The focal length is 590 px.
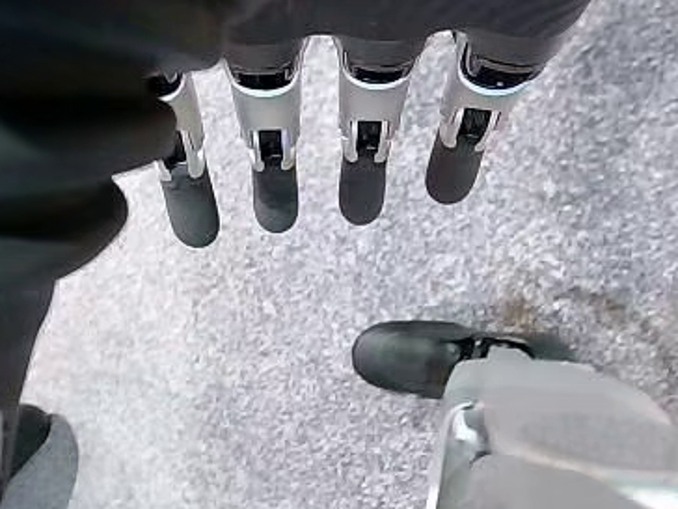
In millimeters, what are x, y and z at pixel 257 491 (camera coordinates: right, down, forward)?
(-83, 244, 574)

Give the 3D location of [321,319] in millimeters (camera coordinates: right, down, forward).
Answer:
(-18, 66, 585)

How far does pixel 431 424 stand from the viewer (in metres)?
0.553

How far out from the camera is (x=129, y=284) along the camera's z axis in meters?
0.637

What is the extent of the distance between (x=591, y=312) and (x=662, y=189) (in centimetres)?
12.2

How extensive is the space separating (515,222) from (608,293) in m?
0.104

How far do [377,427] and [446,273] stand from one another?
16.4 centimetres

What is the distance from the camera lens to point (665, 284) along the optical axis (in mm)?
540

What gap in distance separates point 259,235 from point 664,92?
1.266ft

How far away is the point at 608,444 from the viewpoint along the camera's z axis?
186 mm

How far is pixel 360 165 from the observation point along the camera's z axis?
6.85 inches

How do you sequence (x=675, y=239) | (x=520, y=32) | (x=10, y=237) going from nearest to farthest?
(x=10, y=237) → (x=520, y=32) → (x=675, y=239)

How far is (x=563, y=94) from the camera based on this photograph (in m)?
0.571

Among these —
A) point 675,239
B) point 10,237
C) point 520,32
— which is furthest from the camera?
point 675,239

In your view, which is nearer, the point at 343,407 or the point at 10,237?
the point at 10,237

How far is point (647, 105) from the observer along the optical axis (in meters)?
0.562

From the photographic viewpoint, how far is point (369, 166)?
17.4 centimetres

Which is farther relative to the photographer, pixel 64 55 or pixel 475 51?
pixel 475 51

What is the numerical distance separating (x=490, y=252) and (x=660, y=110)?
0.185m

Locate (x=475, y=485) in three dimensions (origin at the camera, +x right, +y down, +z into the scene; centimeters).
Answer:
(4.2, 7.1, 17.5)

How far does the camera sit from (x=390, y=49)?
0.117m

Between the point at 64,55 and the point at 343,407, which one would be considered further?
the point at 343,407

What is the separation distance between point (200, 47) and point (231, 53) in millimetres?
62
